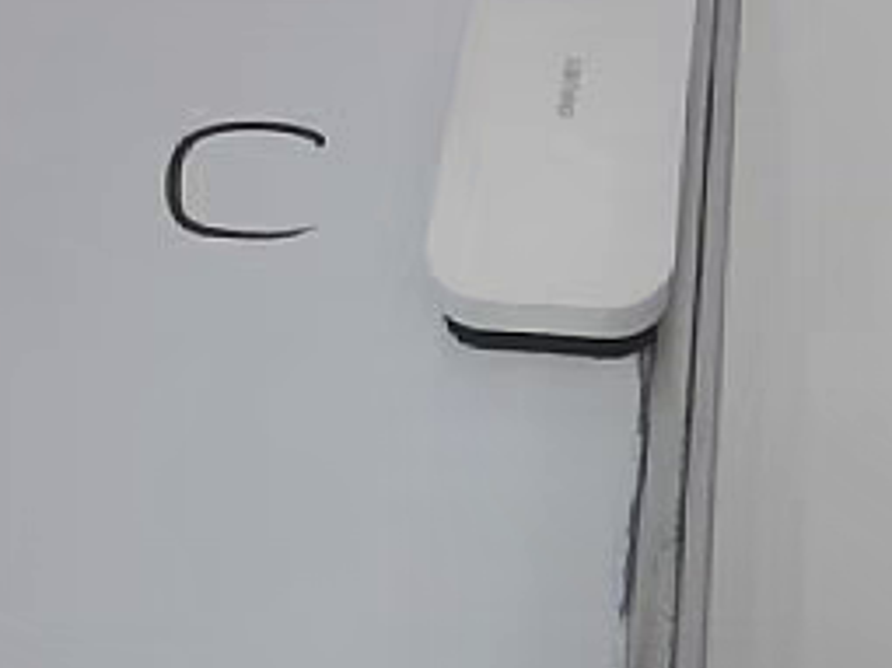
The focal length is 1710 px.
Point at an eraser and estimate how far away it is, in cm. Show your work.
Location: (571, 145)
Endpoints: (445, 130), (682, 151)
Span in pixels = √((682 - 445)² + (151 - 130)²) = 238 px
Physical span ≈ 6.1 cm
Depth = focal length · physical span / span in pixels = 1710 · 6.1 / 238 = 43.8 cm
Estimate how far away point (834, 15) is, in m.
0.516
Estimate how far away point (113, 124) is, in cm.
47.2
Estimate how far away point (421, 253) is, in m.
0.444
